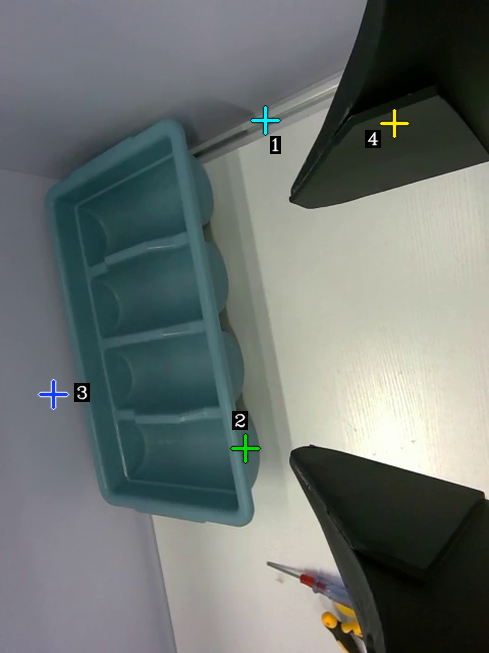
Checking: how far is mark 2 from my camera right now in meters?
0.519
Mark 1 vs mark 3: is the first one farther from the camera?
no
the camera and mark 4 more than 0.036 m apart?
yes
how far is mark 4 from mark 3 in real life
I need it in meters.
0.665
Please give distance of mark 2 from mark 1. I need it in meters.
0.428
